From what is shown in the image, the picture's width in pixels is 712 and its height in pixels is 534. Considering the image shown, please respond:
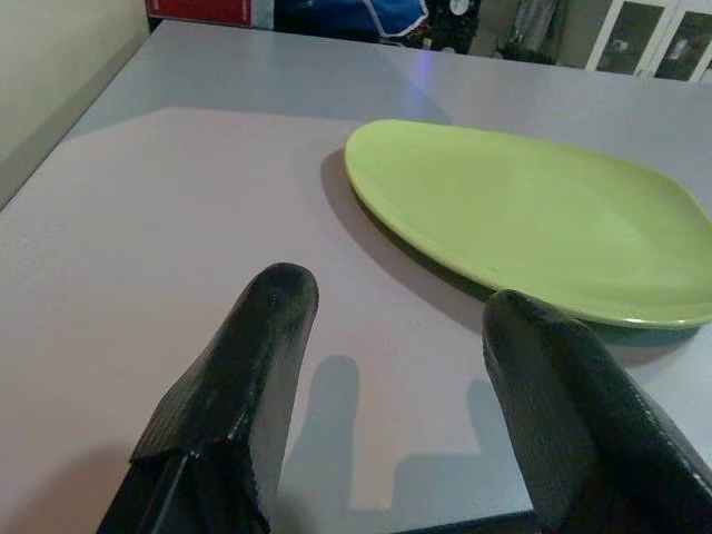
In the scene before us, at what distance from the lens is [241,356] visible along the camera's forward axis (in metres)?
0.07

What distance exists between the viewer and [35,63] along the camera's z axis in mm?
312

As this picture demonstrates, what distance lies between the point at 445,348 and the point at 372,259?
0.06 m

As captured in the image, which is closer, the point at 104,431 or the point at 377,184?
the point at 104,431

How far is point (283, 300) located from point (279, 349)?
12 millimetres

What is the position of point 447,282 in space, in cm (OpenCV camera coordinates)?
(3.8, 0.6, 19.7)

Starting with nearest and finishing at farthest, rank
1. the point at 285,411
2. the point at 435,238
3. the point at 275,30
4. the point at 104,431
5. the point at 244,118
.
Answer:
the point at 285,411 < the point at 104,431 < the point at 435,238 < the point at 244,118 < the point at 275,30

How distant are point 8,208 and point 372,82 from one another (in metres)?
0.38

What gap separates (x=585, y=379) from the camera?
0.07 metres

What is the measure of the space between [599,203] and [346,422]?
0.792 ft

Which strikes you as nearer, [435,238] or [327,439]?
[327,439]

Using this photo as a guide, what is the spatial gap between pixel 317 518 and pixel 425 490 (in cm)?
2.9

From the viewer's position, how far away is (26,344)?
0.462 feet

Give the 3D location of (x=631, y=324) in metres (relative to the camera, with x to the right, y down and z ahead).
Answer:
(0.107, 0.022, 0.177)

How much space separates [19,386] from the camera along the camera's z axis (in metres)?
0.13

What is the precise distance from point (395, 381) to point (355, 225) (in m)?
0.10

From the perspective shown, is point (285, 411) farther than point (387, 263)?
No

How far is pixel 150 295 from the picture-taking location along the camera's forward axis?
16.6cm

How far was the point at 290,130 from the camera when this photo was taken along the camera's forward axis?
327mm

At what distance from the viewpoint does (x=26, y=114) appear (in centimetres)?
30.0

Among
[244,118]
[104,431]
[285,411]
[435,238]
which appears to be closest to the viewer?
[285,411]

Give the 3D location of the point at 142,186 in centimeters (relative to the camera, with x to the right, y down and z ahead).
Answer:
(-11.2, -4.2, 23.3)

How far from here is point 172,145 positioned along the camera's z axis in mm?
279
